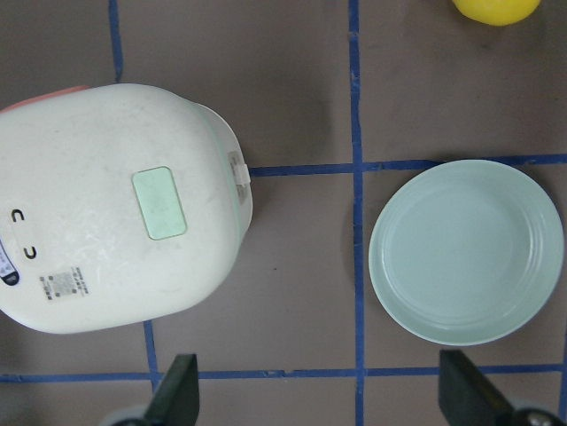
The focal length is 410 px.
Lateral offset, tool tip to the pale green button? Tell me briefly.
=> Approximately 3.8 in left.
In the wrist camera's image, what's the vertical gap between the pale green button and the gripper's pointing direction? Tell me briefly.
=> Just 2.6 in up.
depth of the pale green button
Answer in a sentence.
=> The camera is 10.3 in from the pale green button.
